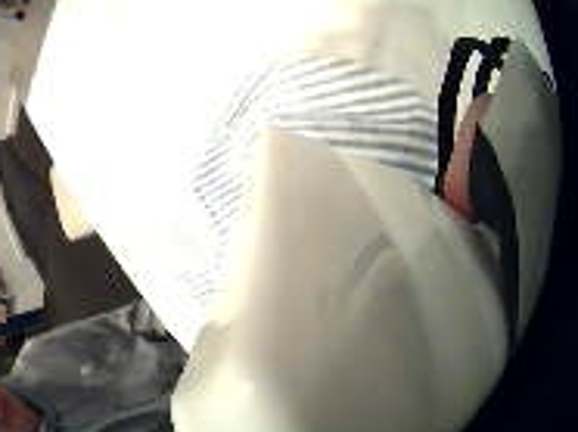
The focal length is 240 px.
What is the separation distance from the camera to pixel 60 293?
1.431 m

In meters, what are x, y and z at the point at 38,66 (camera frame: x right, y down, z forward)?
(-0.663, -0.421, 0.325)

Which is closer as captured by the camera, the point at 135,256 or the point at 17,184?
the point at 135,256

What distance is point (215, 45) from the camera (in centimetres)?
25.8

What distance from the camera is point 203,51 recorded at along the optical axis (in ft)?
0.863

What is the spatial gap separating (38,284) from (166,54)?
8.834 ft

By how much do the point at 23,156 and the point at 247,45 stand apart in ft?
8.834

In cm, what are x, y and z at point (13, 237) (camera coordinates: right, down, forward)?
(-279.9, 48.8, 146.4)

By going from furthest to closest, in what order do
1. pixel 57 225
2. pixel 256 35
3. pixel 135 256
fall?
pixel 57 225 > pixel 135 256 > pixel 256 35

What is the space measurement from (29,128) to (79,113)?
2169 millimetres

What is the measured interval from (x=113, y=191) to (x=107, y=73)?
0.235m

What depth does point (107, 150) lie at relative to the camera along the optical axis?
0.333 metres

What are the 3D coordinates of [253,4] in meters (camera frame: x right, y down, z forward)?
(-0.012, -0.253, 0.235)

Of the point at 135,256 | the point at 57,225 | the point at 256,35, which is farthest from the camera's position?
the point at 57,225

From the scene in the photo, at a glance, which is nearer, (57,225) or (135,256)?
(135,256)

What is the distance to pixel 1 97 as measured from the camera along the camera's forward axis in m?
0.990

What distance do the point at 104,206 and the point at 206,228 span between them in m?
0.255

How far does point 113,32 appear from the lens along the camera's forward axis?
273mm

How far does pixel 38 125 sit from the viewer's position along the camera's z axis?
37.3cm

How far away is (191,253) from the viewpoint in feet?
0.980

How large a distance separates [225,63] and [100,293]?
1673 millimetres

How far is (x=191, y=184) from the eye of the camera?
0.889 feet
